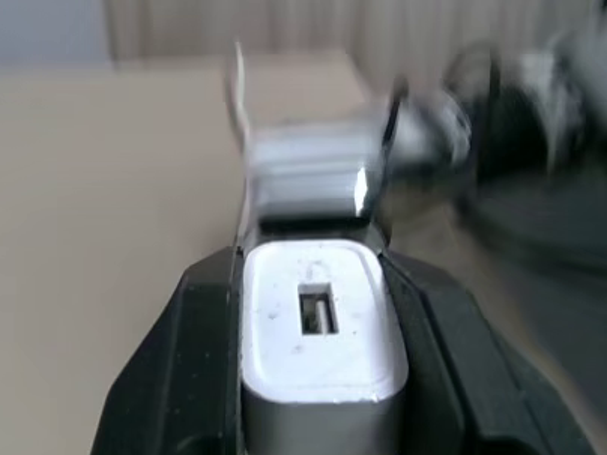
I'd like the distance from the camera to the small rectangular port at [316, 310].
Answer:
8.9 cm
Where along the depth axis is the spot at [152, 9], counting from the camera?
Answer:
116.4 cm
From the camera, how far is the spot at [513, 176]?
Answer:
35.7 cm
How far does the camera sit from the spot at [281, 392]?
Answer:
7.4 cm
